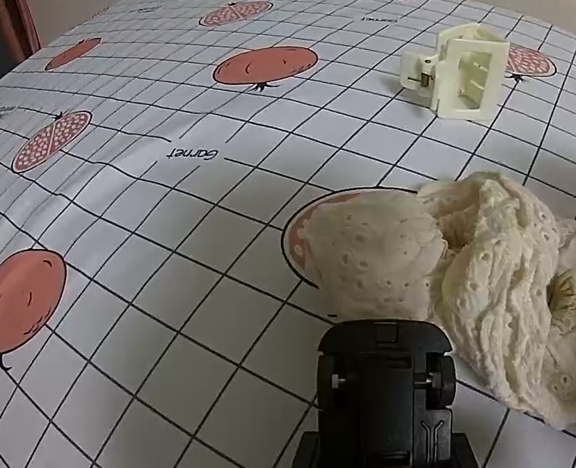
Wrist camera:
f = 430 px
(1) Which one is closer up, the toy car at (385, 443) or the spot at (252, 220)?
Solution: Looks like the toy car at (385, 443).
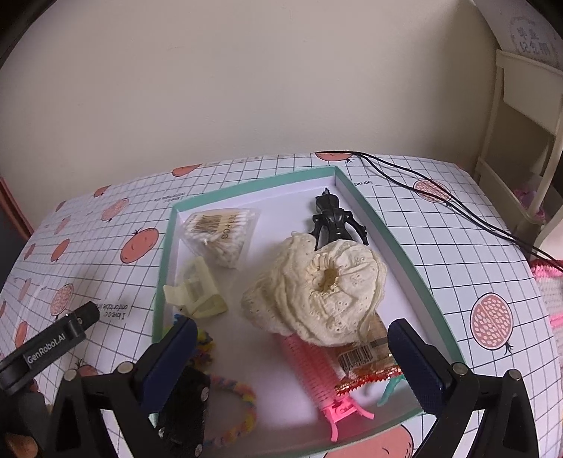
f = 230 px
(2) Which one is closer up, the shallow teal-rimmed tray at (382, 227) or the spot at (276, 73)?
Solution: Looks like the shallow teal-rimmed tray at (382, 227).
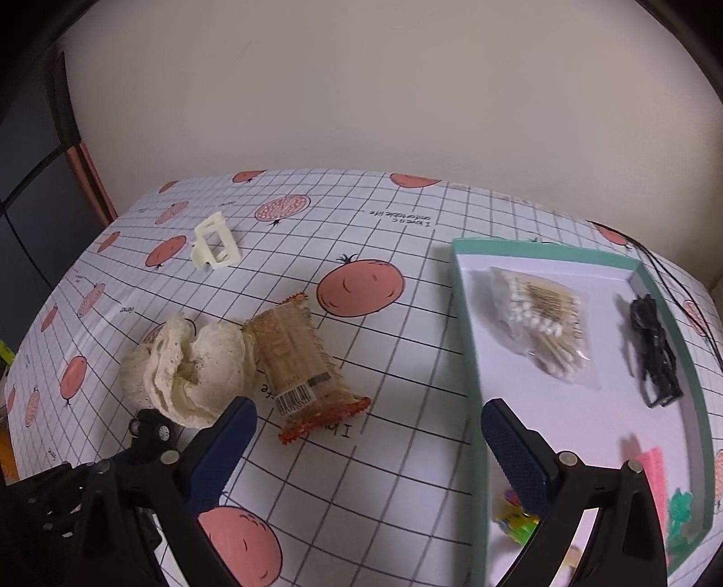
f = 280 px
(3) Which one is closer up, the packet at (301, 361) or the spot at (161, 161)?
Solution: Looks like the packet at (301, 361).
